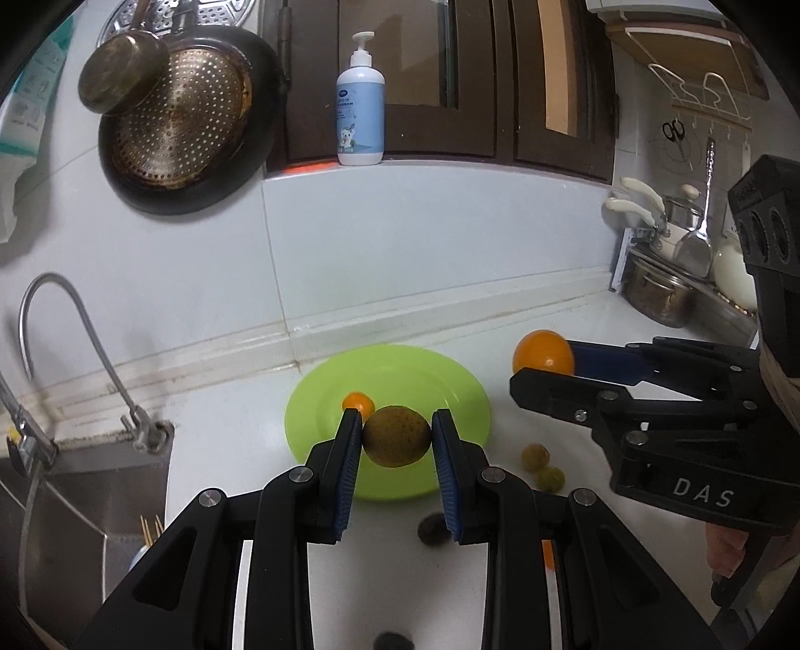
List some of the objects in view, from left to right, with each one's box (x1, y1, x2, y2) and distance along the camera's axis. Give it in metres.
- metal faucet: [18, 272, 168, 454], 0.279 m
- green plate: [284, 344, 490, 500], 0.369 m
- dark purple fruit: [418, 512, 452, 546], 0.204 m

